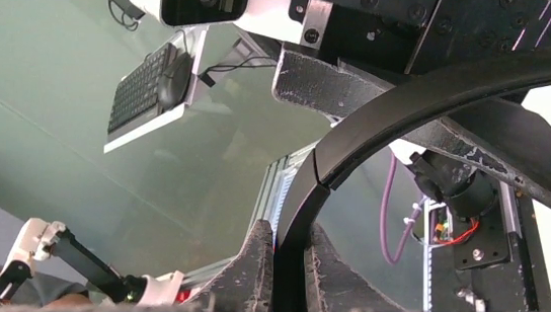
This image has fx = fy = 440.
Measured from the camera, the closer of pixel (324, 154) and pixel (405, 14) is pixel (324, 154).
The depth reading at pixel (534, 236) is 0.523 metres.
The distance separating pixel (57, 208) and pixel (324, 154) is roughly 1.941 metres.
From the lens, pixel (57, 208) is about 1.816 metres away.
